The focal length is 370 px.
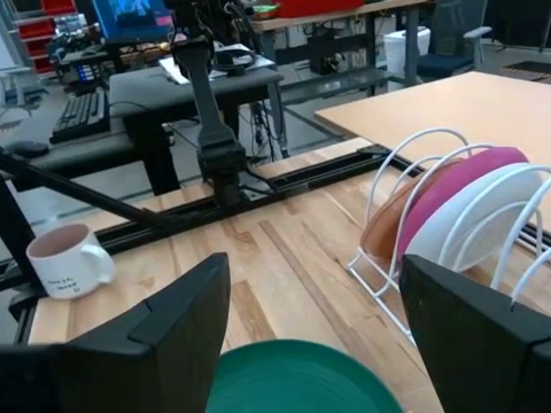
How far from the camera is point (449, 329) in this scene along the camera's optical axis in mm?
80

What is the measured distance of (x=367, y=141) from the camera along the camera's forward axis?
94.2cm

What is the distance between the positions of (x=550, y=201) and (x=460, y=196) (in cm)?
36.2

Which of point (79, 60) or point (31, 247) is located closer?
point (31, 247)

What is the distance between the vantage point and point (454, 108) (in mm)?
1094

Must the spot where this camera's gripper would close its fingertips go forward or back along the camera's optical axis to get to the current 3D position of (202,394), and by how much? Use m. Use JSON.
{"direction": "back", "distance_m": 0.026}

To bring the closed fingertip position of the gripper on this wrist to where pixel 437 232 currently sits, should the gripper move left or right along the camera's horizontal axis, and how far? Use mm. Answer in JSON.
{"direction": "right", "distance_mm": 165}

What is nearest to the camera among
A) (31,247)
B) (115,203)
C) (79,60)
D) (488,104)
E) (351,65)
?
(31,247)

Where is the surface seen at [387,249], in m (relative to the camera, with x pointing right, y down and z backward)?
(0.147, 0.056, -0.484)

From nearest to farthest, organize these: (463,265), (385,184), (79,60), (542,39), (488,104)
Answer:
(463,265) → (385,184) → (488,104) → (79,60) → (542,39)

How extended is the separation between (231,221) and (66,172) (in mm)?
457

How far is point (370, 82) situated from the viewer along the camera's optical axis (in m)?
3.108

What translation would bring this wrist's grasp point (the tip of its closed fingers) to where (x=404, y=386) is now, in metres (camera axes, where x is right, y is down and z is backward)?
(0.124, 0.172, -0.282)

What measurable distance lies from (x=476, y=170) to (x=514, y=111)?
791 mm

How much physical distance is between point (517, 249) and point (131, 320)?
0.603 meters

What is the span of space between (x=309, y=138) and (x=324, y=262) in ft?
7.754

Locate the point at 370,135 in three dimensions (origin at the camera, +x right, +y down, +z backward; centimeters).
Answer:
(25.5, -19.0, -99.6)

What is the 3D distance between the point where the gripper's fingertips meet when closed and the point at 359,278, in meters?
0.450

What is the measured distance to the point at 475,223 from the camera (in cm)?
39.6

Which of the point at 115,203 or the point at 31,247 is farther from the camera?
the point at 115,203

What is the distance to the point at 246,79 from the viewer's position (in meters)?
1.027

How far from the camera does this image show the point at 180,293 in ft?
0.255

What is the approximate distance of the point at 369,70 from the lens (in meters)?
3.306

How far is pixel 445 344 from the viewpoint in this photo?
8.2cm

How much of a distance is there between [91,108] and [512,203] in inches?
44.51

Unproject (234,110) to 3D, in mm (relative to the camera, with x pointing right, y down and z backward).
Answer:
(-112, -266, -1035)

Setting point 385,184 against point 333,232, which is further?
point 385,184
